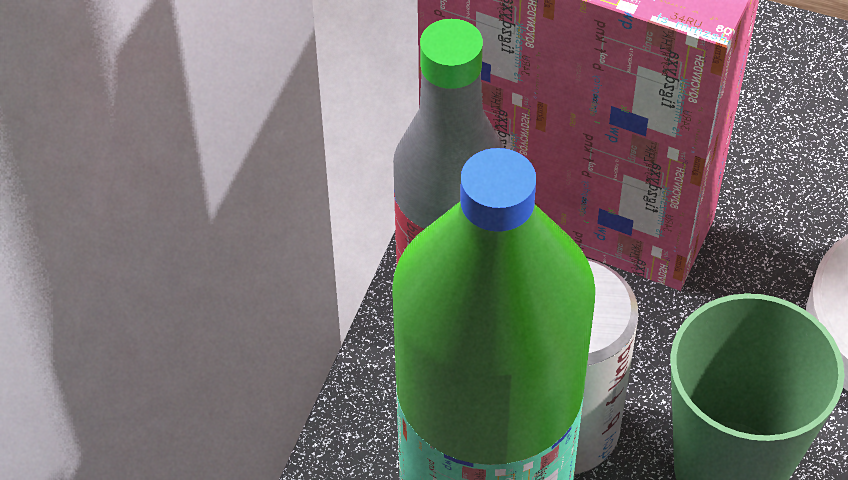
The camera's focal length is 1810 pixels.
Input: Tell me the distance from the viewpoint to the cup @ 750,388. Reply in plain English.
Output: The depth of the cup @ 750,388 is 0.984 meters.
Input: From the camera, how far is the bottle @ 491,334? Reply in plain English.
Output: The distance from the camera to the bottle @ 491,334 comes out to 0.751 meters.
Input: Need depth of the surface at 553,314 from the camera. Reply in plain English.
Output: The surface at 553,314 lies at roughly 0.756 meters from the camera.
Input: Straight-line distance, the cup @ 750,388 to the bottle @ 491,334? Reply in plain English.
Output: As the crow flies, the cup @ 750,388 to the bottle @ 491,334 is 0.279 meters.
Input: What depth would a depth sensor at the camera report for the surface at 593,151? Reply in plain English.
Output: From the lens, the surface at 593,151 is about 0.999 meters away.
Input: So how far away from us is the surface at 321,334 in this picture? Reply in plain English.
Output: From where the picture was taken, the surface at 321,334 is about 1.698 meters away.
